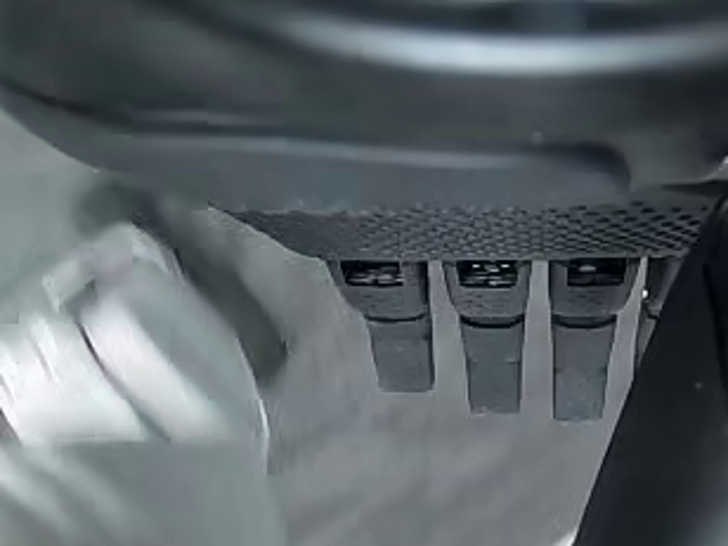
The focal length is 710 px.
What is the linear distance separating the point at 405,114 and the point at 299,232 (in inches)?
2.04

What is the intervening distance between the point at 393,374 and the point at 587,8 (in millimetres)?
133

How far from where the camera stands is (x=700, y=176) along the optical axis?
6.0cm

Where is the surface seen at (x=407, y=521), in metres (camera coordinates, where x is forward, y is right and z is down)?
(0.689, 0.039, 0.243)

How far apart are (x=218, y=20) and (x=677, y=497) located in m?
0.05

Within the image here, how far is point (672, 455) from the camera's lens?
0.06m

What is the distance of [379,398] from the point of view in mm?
662

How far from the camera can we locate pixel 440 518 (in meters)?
0.69

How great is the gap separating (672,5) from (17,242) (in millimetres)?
632

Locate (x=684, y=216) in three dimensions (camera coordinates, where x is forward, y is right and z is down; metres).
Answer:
(0.085, 0.039, -0.008)

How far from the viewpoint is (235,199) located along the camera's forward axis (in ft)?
0.23

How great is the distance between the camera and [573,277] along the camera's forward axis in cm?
14.4

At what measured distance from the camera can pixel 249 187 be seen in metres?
0.07

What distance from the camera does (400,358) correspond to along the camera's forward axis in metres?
0.17

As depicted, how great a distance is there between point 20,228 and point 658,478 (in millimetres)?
619

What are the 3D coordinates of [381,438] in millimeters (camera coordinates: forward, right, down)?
(670, 15, 154)

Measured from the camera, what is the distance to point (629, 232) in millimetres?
92

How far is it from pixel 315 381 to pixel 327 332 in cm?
4.6
